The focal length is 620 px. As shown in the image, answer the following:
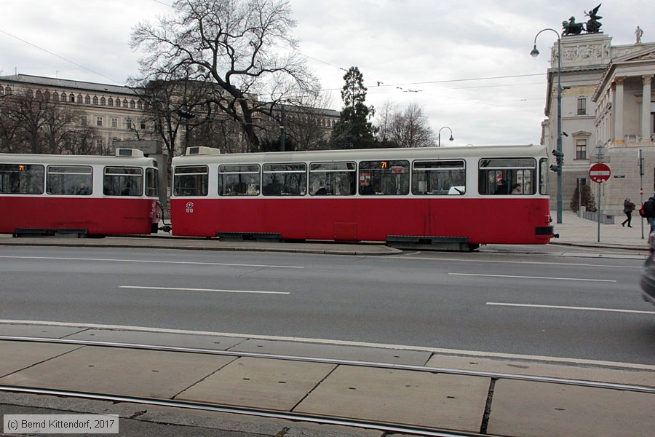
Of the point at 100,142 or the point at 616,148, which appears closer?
the point at 616,148

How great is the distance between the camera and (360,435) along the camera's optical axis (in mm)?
4398

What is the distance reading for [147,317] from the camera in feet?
28.6

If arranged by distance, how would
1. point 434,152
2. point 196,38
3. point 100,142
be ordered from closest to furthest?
point 434,152
point 196,38
point 100,142

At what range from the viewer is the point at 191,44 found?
3778 cm

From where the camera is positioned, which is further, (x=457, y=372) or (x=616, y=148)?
(x=616, y=148)

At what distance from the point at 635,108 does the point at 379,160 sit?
191 feet

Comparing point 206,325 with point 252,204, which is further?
point 252,204

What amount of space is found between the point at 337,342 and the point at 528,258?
1183 cm

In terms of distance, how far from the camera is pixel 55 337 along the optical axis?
24.2 feet

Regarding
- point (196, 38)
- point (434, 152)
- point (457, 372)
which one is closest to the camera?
point (457, 372)

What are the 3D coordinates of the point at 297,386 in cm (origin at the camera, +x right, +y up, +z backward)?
(-27, -147, -545)

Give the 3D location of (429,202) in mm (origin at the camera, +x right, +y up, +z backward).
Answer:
(3176, 486, -19281)

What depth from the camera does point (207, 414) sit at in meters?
4.82

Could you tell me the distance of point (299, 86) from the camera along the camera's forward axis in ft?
128

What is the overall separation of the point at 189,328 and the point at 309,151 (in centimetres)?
1359

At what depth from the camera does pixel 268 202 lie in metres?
21.5

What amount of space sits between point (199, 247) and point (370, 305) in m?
10.7

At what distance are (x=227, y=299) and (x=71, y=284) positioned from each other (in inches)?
138

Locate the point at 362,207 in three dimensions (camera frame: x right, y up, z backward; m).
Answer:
(1.15, 0.37, -20.25)

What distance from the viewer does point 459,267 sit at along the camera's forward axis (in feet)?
48.3

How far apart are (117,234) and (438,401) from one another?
2171 centimetres

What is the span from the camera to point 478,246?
20.9m
